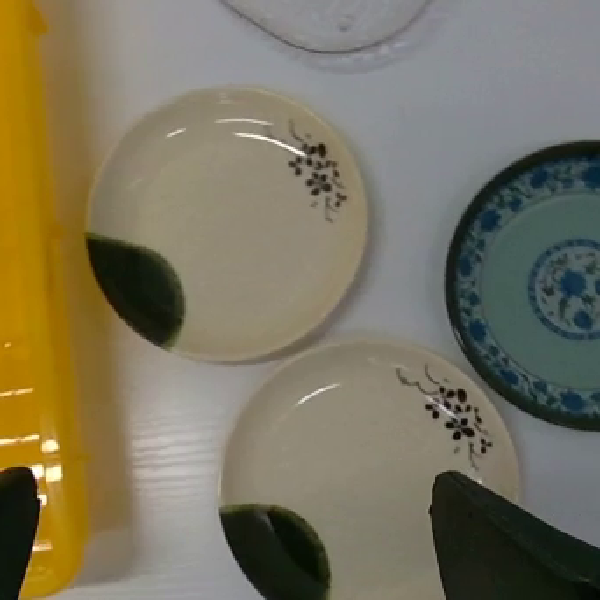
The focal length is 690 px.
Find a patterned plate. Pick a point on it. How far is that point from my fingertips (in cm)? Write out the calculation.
Where the fingertips would meet: at (230, 486), depth ≈ 14.9 cm
Patterned plate: at (599, 272), depth ≈ 36.1 cm
Forward = object depth - fingertip depth = 36.1 - 14.9 = 21.2 cm
Right of the fingertips ≈ 18.6 cm
Down from the fingertips ≈ -8.5 cm
Straight-line distance = √(forward² + right² + down²) = √(21.2² + 18.6² + (-8.5)²) = 29.5 cm
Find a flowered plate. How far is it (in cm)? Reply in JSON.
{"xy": [341, 446], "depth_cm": 36.4}
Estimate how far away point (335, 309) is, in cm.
37.2
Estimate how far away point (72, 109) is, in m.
0.397
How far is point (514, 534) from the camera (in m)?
0.104
